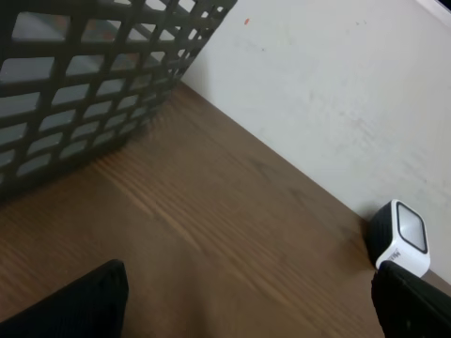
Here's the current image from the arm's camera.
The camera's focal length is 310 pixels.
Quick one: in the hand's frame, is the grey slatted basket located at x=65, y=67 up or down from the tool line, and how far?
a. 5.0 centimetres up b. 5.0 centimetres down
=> a
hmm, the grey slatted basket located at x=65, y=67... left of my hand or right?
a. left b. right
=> a
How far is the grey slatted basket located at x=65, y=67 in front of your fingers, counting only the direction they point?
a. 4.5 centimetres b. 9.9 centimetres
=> b
